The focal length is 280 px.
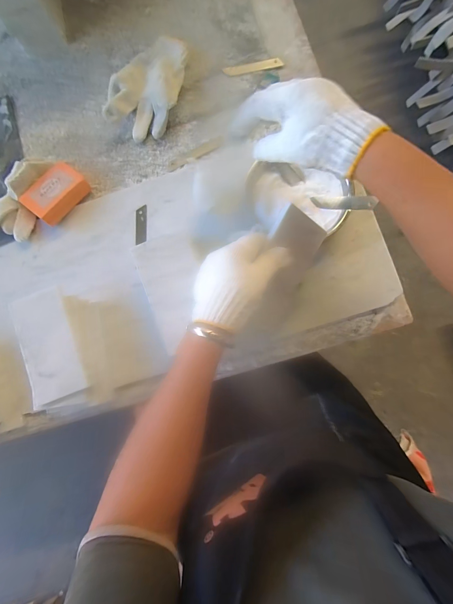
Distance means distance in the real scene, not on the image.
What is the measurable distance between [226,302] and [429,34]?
59.46 inches

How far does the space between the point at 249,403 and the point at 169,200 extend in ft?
1.447

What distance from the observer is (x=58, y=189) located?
45.7cm

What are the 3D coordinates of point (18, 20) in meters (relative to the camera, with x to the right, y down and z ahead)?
(-0.339, -0.459, 0.464)

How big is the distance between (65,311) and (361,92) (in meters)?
1.712

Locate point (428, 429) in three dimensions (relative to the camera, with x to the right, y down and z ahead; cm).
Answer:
(71.4, 45.3, 100.8)

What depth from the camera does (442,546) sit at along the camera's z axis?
178mm

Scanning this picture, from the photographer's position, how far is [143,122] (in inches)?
18.97

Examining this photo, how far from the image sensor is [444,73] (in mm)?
1161

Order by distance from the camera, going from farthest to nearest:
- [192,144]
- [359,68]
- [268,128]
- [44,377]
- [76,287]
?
1. [359,68]
2. [192,144]
3. [76,287]
4. [44,377]
5. [268,128]

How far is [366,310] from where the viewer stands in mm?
432

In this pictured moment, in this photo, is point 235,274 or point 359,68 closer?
point 235,274

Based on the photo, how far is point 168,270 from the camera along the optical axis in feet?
1.273

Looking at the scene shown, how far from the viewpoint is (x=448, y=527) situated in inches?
7.40

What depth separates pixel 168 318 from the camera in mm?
383

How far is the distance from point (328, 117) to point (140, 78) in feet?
1.324

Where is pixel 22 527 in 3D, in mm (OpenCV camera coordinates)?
(-906, 1000, 1263)

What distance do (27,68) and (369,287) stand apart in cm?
72.2

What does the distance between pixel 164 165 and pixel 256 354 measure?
348 mm

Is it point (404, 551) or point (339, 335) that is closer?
point (404, 551)

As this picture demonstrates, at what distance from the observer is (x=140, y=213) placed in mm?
466

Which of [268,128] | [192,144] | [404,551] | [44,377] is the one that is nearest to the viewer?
[404,551]

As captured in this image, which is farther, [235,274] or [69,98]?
[69,98]
